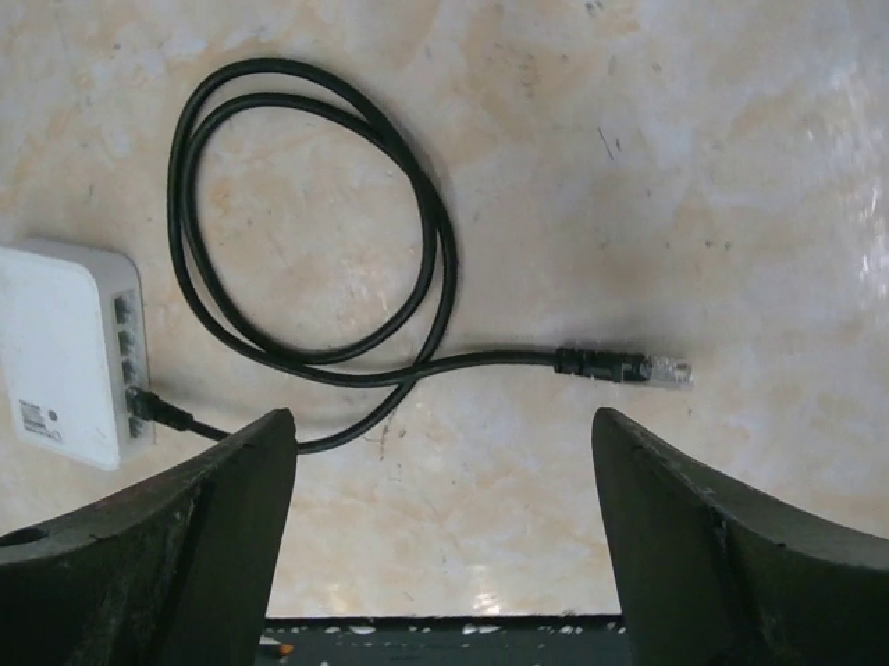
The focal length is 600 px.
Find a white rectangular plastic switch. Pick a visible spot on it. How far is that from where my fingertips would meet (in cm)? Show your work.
Where the fingertips would meet: pixel (444, 419), depth ≈ 14.9 cm
White rectangular plastic switch: pixel (64, 289), depth ≈ 26.0 cm
Forward = object depth − fingertip depth = 26.0 − 14.9 = 11.1 cm
Right of the fingertips ≈ -16.9 cm
Down from the fingertips ≈ -4.1 cm
Distance = √(forward² + right² + down²) = √(11.1² + (-16.9)² + (-4.1)²) = 20.6 cm
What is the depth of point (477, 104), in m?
0.202
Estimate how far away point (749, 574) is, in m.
0.070
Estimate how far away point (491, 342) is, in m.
0.227
